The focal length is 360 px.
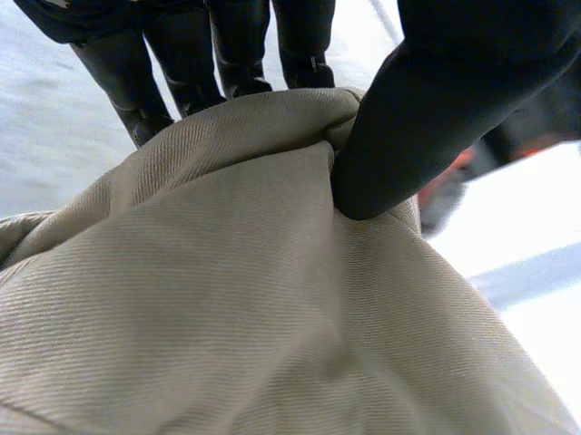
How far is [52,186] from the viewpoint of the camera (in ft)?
1.863

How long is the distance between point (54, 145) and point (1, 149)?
0.238 feet

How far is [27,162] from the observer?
55.5 centimetres

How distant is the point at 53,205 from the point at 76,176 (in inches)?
2.70

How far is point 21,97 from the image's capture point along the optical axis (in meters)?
0.583

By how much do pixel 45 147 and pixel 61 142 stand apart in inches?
1.06

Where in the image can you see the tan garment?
(226,299)

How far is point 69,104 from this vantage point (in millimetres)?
637

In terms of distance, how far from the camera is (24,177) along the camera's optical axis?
54.5 centimetres

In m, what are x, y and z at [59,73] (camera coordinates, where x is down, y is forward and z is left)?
(-0.269, 0.644, 0.423)

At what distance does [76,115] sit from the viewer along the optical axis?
0.640m

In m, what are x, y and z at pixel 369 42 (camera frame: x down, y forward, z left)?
(-1.013, 2.006, -0.445)

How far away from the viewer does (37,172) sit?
22.04 inches

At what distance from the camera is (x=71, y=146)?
2.011 feet

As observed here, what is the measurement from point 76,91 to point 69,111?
4.9 cm
